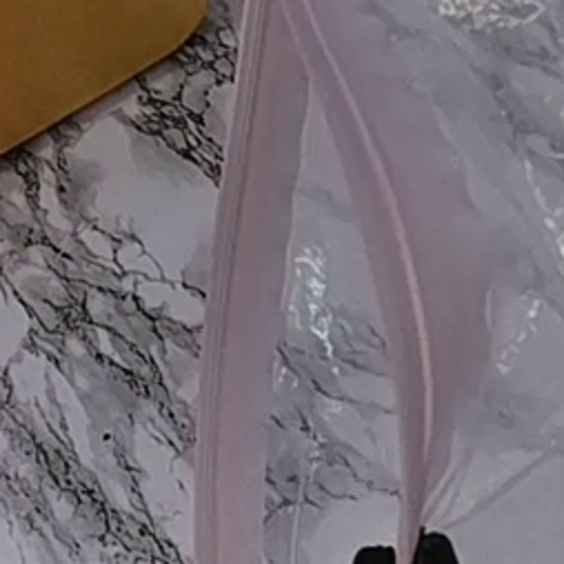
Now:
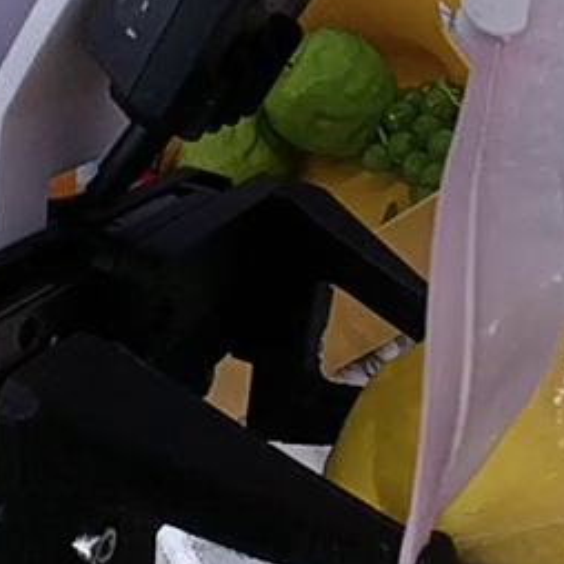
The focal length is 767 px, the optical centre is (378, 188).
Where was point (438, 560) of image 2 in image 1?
on the gripper
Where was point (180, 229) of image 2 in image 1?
moved
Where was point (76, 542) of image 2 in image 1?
out of view
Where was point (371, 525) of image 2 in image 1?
on the gripper
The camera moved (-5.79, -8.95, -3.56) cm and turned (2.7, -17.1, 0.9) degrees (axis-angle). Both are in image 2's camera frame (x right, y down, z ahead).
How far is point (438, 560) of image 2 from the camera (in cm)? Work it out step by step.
In image 1: it moves with the camera, so can't triangulate
Depth by eye ≈ 8.5 cm
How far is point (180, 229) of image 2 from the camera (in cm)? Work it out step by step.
In image 1: it moved, so can't triangulate
Depth by eye ≈ 15.1 cm
